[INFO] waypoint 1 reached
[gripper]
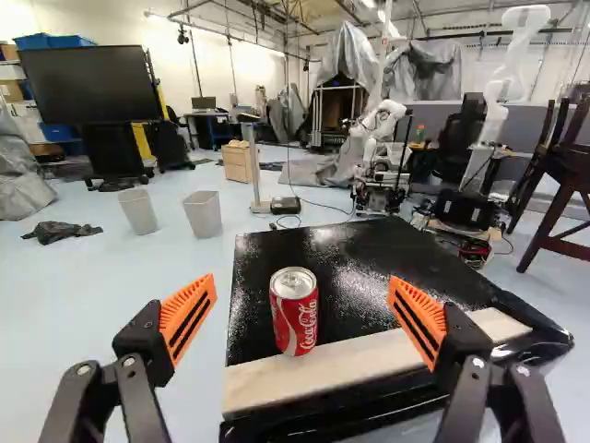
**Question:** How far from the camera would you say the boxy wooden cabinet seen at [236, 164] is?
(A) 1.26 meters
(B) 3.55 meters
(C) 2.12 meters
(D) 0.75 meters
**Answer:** B

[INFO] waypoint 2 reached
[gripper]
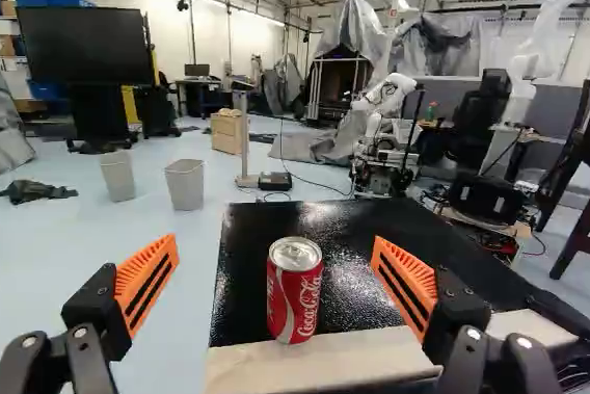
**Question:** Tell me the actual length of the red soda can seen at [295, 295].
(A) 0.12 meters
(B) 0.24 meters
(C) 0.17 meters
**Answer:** A

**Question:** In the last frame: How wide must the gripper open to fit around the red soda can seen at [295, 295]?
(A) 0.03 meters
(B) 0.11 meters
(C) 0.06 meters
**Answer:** C

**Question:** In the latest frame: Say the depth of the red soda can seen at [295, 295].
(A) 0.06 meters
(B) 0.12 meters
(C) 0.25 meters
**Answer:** C

